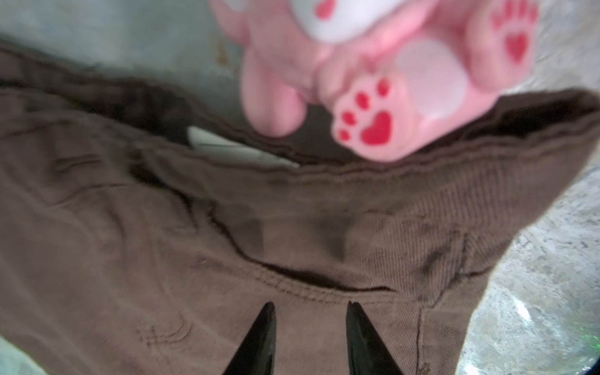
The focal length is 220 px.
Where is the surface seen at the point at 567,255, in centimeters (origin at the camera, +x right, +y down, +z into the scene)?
(11.9, 2.9, 9.4)

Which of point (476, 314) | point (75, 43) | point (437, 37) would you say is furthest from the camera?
point (476, 314)

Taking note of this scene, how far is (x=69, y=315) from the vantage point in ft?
0.519

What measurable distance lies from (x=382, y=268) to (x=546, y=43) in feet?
0.291

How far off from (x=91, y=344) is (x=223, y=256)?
0.476ft

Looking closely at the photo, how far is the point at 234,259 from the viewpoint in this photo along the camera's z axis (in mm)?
115

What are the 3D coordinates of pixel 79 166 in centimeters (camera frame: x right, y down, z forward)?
(-8.5, -0.8, 9.0)

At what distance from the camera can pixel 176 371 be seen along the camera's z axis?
188mm

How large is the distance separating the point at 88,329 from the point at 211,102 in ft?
0.592

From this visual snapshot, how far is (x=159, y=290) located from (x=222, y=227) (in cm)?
6.6

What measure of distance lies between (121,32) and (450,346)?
0.212 metres

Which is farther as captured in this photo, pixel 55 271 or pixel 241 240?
pixel 55 271

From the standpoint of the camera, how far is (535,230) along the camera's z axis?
0.091 m

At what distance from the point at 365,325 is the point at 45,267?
19.7 cm

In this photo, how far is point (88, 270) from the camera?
0.452 ft

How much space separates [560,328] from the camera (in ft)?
0.368

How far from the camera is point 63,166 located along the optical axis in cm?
8.9

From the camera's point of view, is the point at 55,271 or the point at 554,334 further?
the point at 55,271

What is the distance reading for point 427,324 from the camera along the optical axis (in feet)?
0.388

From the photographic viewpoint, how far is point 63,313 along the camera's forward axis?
158 mm

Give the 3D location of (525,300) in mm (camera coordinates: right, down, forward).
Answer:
(115, 54, 108)

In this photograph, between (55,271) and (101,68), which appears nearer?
(101,68)

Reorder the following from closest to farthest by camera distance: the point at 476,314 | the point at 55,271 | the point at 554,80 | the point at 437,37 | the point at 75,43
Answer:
the point at 437,37 < the point at 554,80 < the point at 75,43 < the point at 476,314 < the point at 55,271
